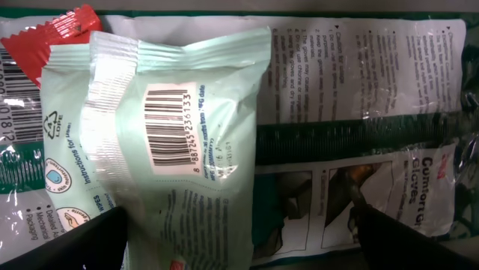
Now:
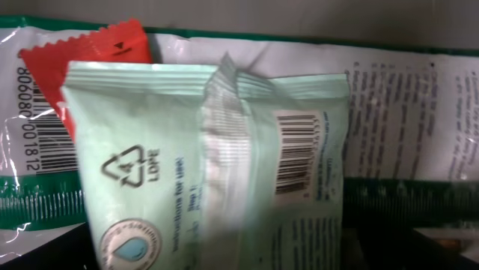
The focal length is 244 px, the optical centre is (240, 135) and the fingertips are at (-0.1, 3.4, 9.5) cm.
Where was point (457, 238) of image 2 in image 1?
[370, 164]
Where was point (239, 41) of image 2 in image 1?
[177, 18]
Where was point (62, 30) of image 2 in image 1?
[23, 17]
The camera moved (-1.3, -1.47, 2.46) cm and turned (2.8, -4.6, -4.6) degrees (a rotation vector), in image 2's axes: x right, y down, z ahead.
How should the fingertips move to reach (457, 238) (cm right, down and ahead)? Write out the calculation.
In image 1: (370, 164)
Lens distortion: small
Corrected for the turn = (370, 164) rotated by (-2.8, 4.6, 4.6) degrees = (394, 190)
Parallax in x = 394 - 457 = -63 px
Pixels from centre = 394 - 240 = 154 px
Depth = (focal length × move right - pixels from centre × move ahead) / parallax = (244 × (-1.3) - 154 × 2.46) / (-63) = (-317.2 - 378.84) / (-63) = -696.04 / (-63) = 11.0 cm
Right of the camera = (x - centre x) × depth / focal length = (457 - 240) × 11.0 / 244 = 9.8 cm
Down from the camera = (y - centre y) × depth / focal length = (238 - 135) × 11.0 / 244 = 4.6 cm
Offset = (right, down, depth) - fingertips = (9.8, 4.6, 11.0) - (-0.1, 3.4, 9.5) = (9.9, 1.2, 1.5) cm
Would closing now pinch that exact spot? no
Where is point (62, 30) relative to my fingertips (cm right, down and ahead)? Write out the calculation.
In image 1: (23, 17)
Lens distortion: small
Corrected for the turn = (23, 17) rotated by (-2.8, 4.6, 4.6) degrees = (69, 23)
Parallax in x = 69 - 62 = 7 px, too small to triangulate
Depth by eye ≈ 8.6 cm
Right of the camera = (x - centre x) × depth / focal length = (62 - 240) × 8.6 / 244 = -6.3 cm
Down from the camera = (y - centre y) × depth / focal length = (30 - 135) × 8.6 / 244 = -3.7 cm
Offset = (right, down, depth) - fingertips = (-6.3, -3.7, 8.6) - (-0.1, 3.4, 9.5) = (-6.2, -7.1, -0.9) cm
Would closing now pinch that exact spot? no
